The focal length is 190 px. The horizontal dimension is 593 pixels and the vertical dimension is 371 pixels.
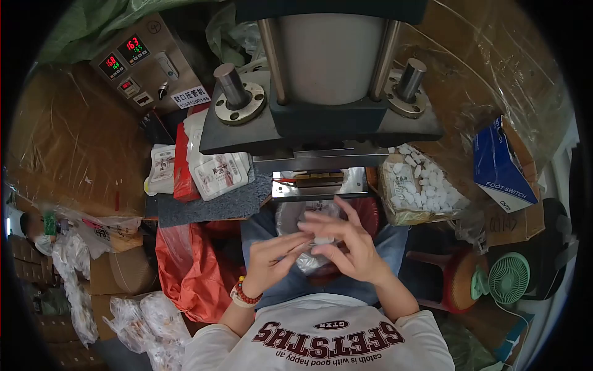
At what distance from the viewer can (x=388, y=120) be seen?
156 millimetres

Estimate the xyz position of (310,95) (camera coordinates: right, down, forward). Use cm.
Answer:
(1.1, -6.8, 12.3)

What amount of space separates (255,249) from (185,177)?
11.21 inches

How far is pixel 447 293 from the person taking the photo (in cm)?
53.2

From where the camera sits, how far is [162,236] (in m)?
0.62

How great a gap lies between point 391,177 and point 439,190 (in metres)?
0.13

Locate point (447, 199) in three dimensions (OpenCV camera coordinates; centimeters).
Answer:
(34.9, 1.9, 33.1)

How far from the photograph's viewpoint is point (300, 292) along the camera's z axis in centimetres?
50.4

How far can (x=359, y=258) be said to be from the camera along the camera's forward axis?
22.0 cm

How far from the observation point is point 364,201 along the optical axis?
0.67 metres

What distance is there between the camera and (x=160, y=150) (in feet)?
1.51

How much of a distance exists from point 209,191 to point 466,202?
613mm

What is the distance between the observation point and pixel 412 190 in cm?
38.1

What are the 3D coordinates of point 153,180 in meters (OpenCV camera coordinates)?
(-0.393, -0.031, 0.423)

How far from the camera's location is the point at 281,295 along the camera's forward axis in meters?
0.48

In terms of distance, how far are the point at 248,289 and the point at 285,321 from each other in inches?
3.59
